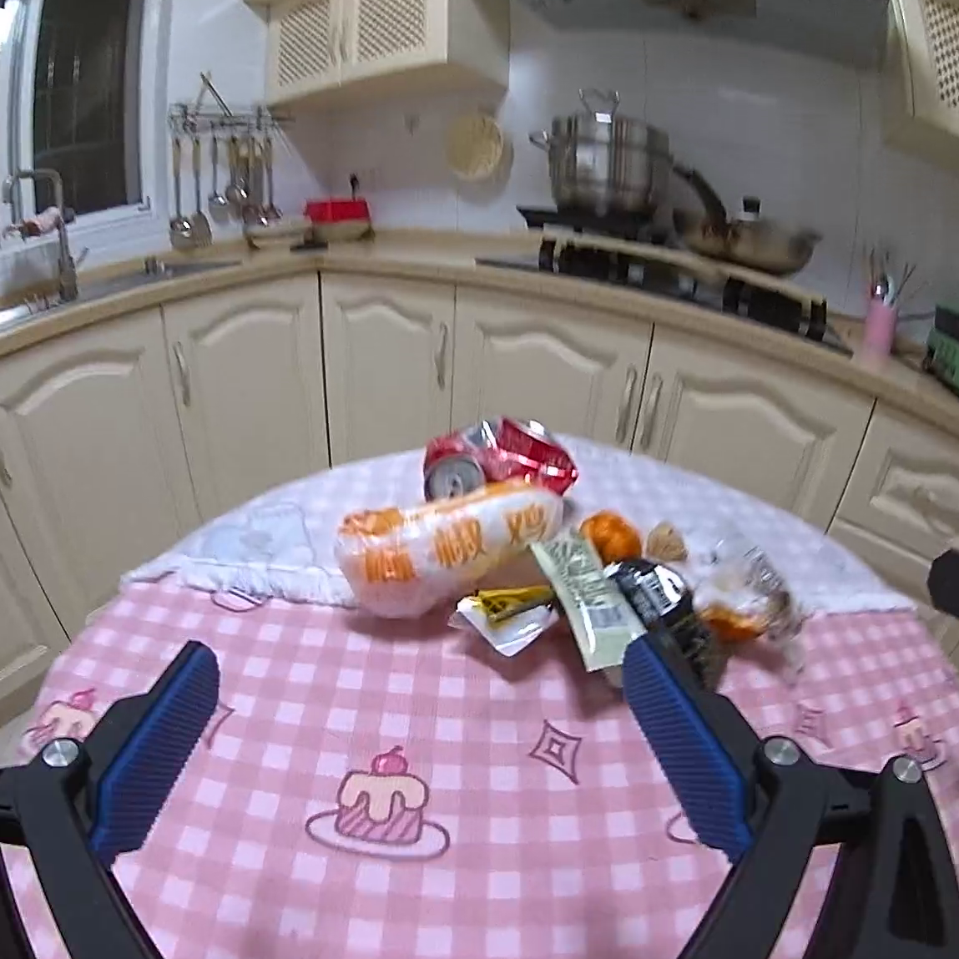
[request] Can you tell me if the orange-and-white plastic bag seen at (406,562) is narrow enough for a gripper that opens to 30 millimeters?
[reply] no
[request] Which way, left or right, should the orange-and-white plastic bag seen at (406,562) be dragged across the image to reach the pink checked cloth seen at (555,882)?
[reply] right
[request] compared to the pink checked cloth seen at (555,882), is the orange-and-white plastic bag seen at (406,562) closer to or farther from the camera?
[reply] farther
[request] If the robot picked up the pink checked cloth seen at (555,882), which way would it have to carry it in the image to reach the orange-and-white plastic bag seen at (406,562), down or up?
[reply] up
